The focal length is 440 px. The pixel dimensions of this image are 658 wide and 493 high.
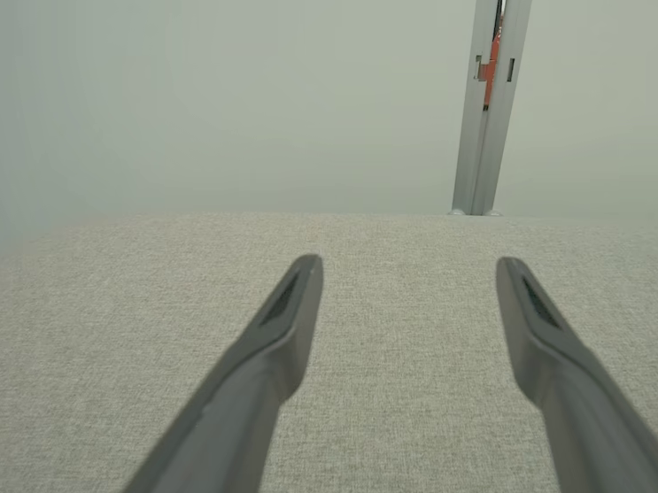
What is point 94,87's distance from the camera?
0.719 metres

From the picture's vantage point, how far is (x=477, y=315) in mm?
295

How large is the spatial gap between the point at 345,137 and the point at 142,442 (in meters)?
0.578

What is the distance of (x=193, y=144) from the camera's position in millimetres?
752

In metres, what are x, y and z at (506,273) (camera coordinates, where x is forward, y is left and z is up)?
(0.096, -0.041, -0.006)

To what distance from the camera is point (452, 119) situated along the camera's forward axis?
68.9 cm

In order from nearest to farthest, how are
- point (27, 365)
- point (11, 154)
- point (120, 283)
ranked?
point (27, 365)
point (120, 283)
point (11, 154)

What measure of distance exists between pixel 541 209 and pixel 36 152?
882mm

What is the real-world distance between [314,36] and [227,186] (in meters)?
0.292

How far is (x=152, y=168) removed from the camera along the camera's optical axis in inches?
30.71

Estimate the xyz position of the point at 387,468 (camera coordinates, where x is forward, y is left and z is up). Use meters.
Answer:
(0.208, -0.029, -0.109)

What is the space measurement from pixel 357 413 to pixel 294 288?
163 mm

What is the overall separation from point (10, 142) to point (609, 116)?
99.9cm

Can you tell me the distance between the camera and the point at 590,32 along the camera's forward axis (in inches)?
23.67

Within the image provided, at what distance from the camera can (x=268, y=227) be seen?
43.4cm

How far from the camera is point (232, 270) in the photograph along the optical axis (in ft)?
1.199

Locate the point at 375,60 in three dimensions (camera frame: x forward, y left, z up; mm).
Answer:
(657, -73, 286)

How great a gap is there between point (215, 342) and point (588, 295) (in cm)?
27.4

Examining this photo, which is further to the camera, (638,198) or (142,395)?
(638,198)

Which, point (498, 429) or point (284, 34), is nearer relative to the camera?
point (498, 429)

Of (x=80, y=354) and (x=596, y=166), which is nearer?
(x=80, y=354)

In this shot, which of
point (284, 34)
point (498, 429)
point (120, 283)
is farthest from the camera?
point (284, 34)

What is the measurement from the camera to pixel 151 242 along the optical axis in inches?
16.62
